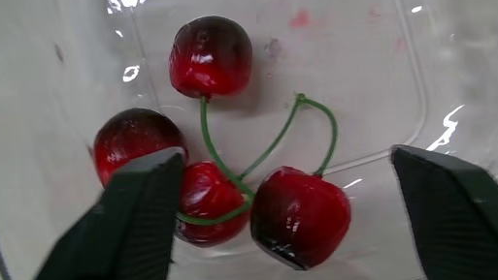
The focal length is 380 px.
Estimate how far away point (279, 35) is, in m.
0.151
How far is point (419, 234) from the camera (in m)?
0.086
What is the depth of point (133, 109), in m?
0.134
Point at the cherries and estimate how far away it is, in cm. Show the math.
Location: (301, 214)
Opposite edges: (256, 193), (340, 241)
Span in pixels = √((340 − 256)² + (241 − 193)²) = 97 px
Real span ≈ 3.1 cm
Depth = focal length × real span / span in pixels = 380 × 3.1 / 97 = 12.1 cm
